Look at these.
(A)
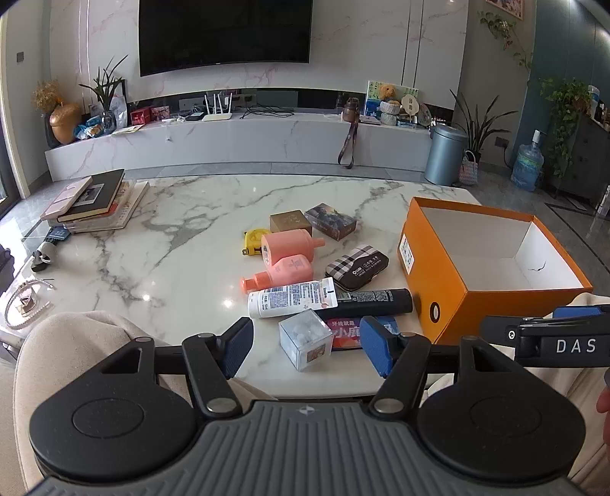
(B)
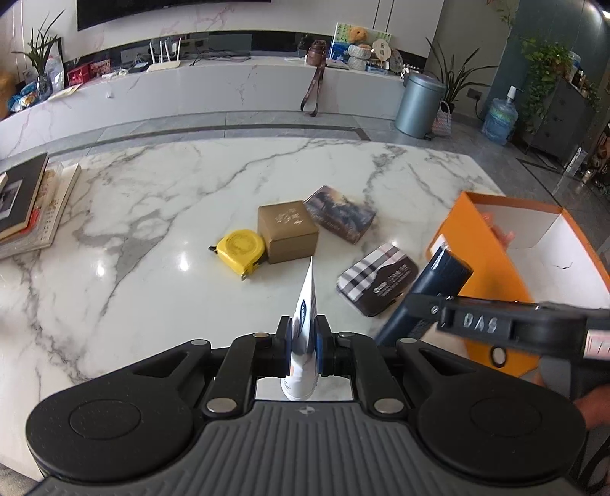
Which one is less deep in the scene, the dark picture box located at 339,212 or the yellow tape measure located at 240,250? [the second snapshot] The yellow tape measure is closer.
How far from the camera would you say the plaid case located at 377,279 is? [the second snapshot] 0.32 m.
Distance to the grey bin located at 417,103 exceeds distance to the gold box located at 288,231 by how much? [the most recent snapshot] Around 1.15 m, I think.
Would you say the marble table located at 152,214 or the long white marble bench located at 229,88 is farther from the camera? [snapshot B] The long white marble bench is the farther one.
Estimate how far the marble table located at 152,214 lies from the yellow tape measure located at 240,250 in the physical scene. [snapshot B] I get 0.16 m.
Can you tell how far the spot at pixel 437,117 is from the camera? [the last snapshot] It's roughly 1.62 m from the lens.
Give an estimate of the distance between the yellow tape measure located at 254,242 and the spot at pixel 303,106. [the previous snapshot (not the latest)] Estimated: 1.78 m.
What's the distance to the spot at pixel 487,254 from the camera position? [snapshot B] Its depth is about 0.26 m.
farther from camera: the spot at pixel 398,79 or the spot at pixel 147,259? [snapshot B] The spot at pixel 398,79 is the more distant one.
